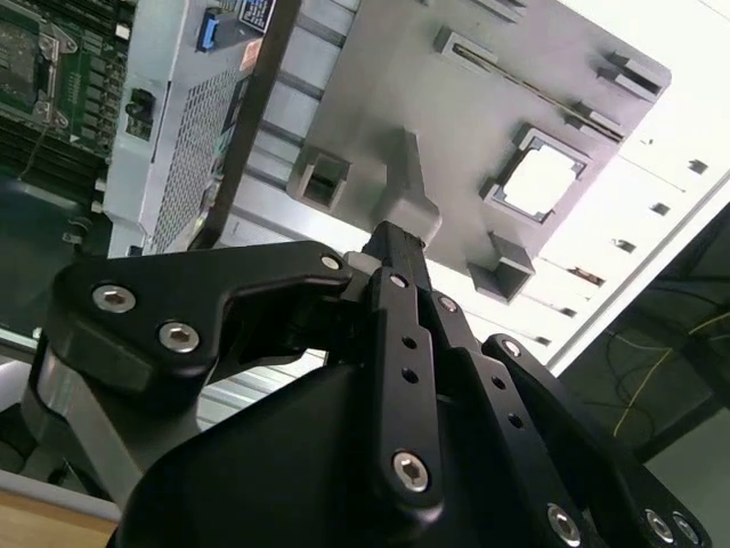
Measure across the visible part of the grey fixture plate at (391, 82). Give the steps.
True span: about 21.5 cm
Edge pixels: (337, 61), (596, 175)
Apparent span = sqrt((596 - 337)^2 + (175 - 61)^2) = 283 px
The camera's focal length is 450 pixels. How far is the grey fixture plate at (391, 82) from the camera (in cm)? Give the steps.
Distance = focal length * true span / apparent span = 450 * 21.5 / 283 = 34.2 cm
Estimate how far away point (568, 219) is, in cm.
37.8
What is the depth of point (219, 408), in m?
0.513
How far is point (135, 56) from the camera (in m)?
0.167
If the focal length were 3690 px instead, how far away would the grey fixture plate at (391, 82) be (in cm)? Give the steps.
Distance = focal length * true span / apparent span = 3690 * 21.5 / 283 = 280.3 cm
